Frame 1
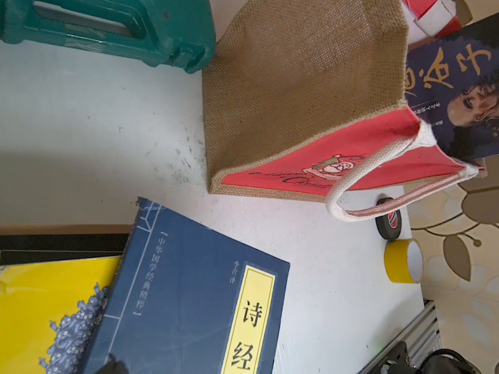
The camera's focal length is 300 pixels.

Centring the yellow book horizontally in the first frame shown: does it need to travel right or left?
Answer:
Right
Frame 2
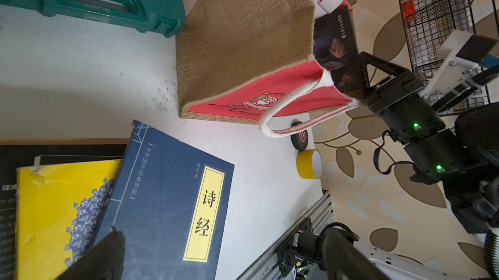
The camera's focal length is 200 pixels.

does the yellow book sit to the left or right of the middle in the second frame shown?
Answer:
Left
